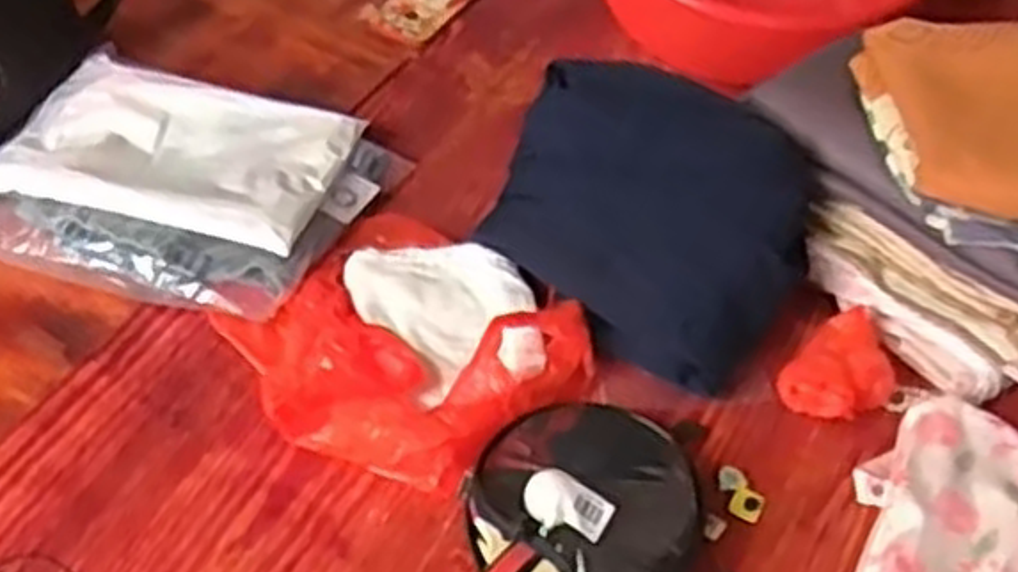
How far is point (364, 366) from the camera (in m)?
0.917
